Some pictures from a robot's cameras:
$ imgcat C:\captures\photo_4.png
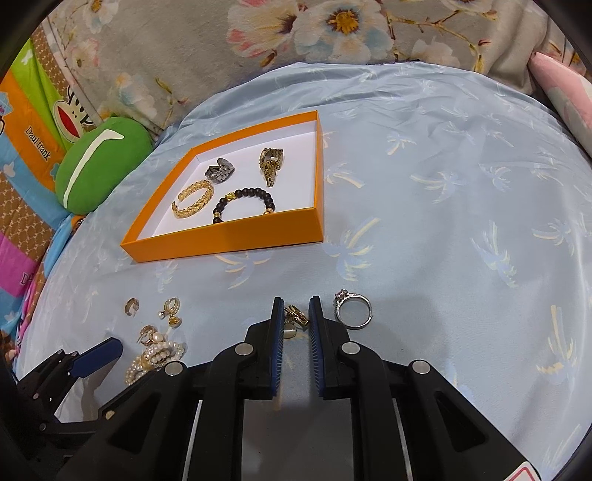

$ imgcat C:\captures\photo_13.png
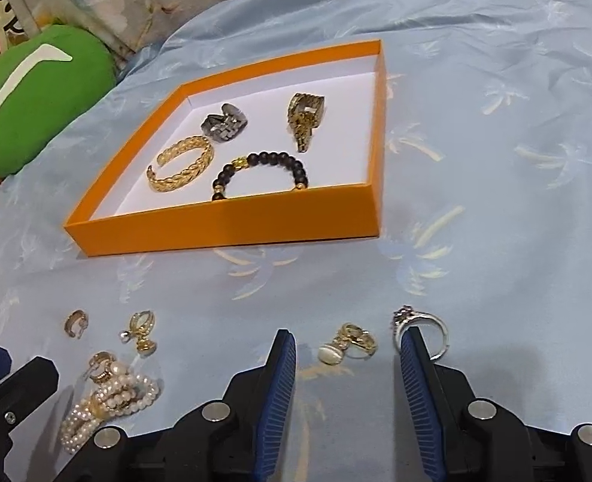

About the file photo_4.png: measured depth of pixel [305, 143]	268 mm.
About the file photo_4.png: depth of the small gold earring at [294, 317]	125 mm.
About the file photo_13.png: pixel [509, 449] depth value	56 mm.
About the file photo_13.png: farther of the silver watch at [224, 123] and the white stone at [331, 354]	The silver watch.
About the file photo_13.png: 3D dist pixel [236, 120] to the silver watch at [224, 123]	10 mm.
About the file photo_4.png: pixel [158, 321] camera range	152 mm.
